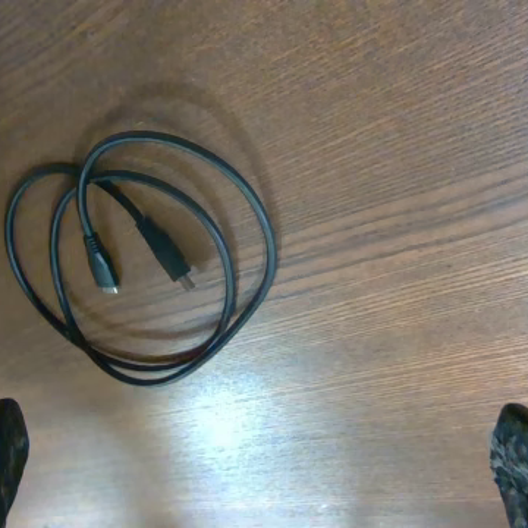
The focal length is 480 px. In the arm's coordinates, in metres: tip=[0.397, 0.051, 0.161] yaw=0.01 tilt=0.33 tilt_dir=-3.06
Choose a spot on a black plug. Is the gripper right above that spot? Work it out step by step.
Black plug: pixel (163, 247)
Where the gripper would land: (370, 192)
Error right in the picture: about -0.116 m
Error up in the picture: about -0.044 m
Picture right, in the arm's axes = (cos(yaw), sin(yaw)) = (cos(0.01), sin(0.01)) = (1.000, 0.010)
Picture up, in the arm's axes = (-sin(yaw), cos(yaw)) = (-0.010, 1.000)
Move = error right * picture right + error up * picture up = -0.116 * (1.000, 0.010) + (-0.044) * (-0.010, 1.000) = (-0.116, -0.045) m
New position = tip + move = (0.397, 0.051) + (-0.116, -0.045) = (0.281, 0.006) m
Length of the move = sqrt((-0.116)^2 + (-0.045)^2) = 0.124 m
Lined up (within 0.02 m)? 0.124 >= 0.02, so no
